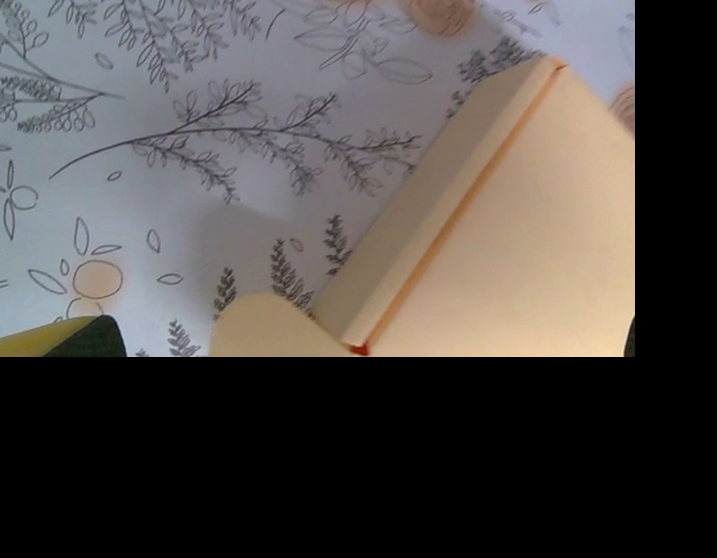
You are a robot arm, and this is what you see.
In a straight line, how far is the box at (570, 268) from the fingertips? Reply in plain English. My estimate: 85 millimeters.
